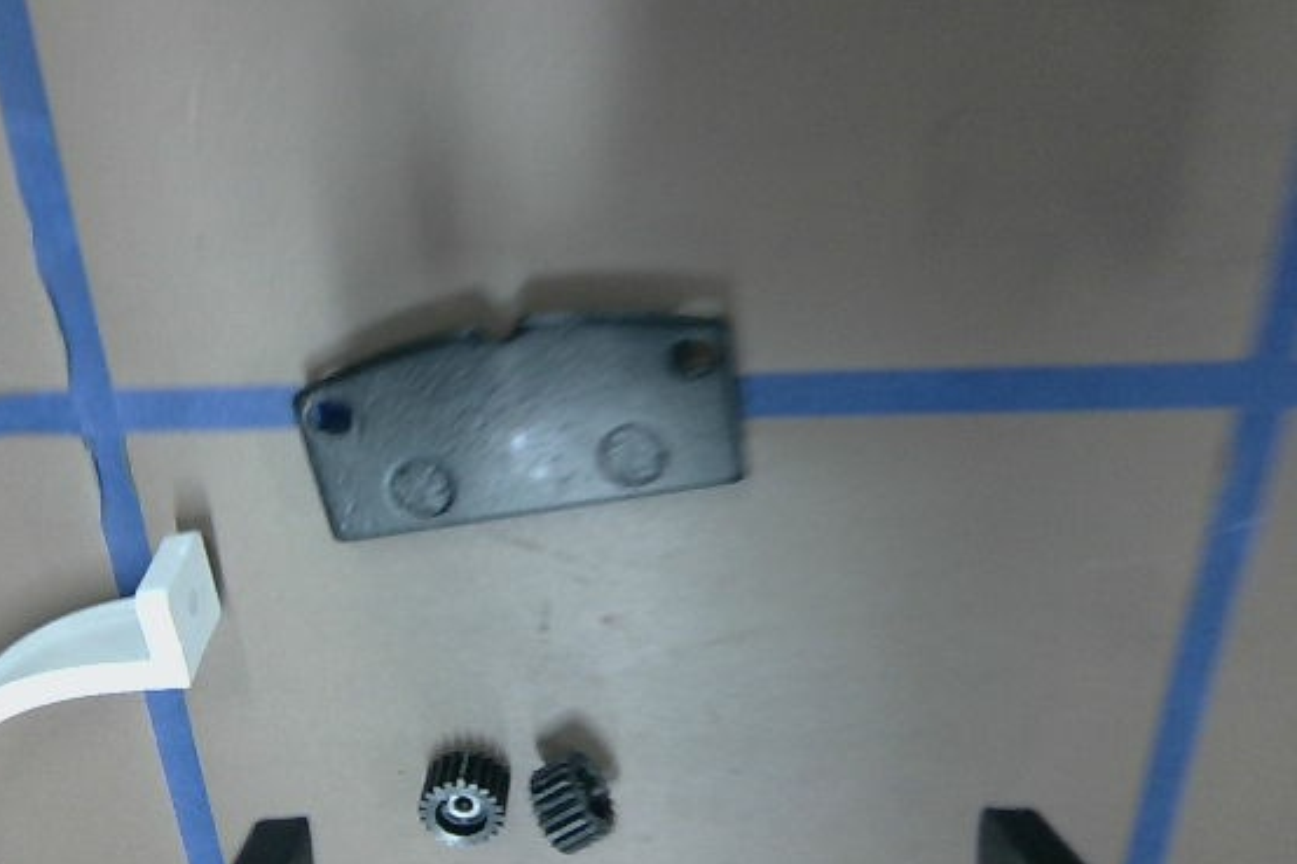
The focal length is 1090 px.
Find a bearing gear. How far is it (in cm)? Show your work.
Position in the image: (462, 804)
Edge pixels: (456, 843), (471, 753)
Apparent size = √((471 − 456)² + (843 − 753)²) = 91 px
True size ≈ 2.3 cm
Distance = focal length × true size / apparent size = 1090 × 2.3 / 91 = 27.5 cm
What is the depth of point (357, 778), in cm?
27.4
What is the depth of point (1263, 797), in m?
0.26
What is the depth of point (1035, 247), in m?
0.21
